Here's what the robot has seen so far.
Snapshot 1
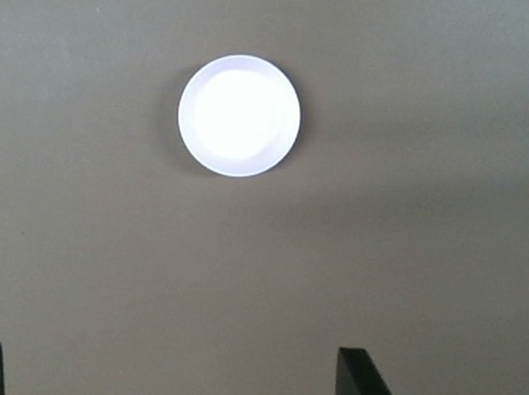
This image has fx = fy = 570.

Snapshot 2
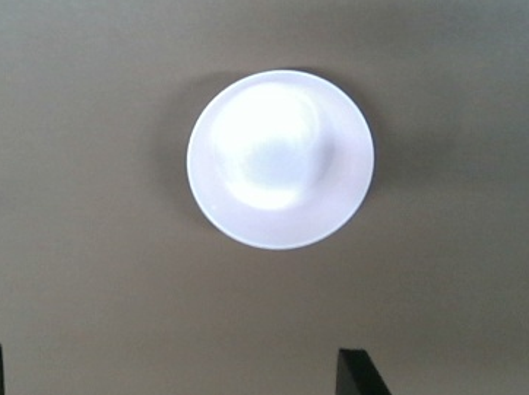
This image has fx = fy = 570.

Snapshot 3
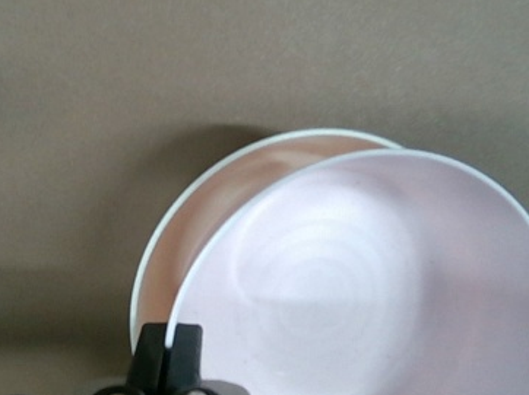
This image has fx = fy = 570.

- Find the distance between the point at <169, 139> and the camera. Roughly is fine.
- Approximately 0.20 m
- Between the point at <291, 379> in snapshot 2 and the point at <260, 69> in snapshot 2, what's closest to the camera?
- The point at <260, 69> in snapshot 2
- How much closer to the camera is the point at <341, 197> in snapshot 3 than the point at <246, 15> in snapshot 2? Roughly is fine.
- 0.18 m
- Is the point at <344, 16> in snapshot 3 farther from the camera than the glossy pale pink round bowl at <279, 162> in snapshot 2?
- No
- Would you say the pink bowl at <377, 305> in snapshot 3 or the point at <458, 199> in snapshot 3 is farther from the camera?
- The pink bowl at <377, 305> in snapshot 3
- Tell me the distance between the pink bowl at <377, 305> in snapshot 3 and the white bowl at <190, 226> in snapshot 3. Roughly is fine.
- Approximately 0.07 m
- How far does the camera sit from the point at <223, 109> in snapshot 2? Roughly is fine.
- Approximately 0.37 m
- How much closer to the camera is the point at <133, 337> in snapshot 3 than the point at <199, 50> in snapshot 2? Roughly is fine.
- 0.19 m
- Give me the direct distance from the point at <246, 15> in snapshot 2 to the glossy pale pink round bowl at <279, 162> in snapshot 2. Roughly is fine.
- Approximately 0.10 m
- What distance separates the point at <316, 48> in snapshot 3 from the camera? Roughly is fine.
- Approximately 0.21 m
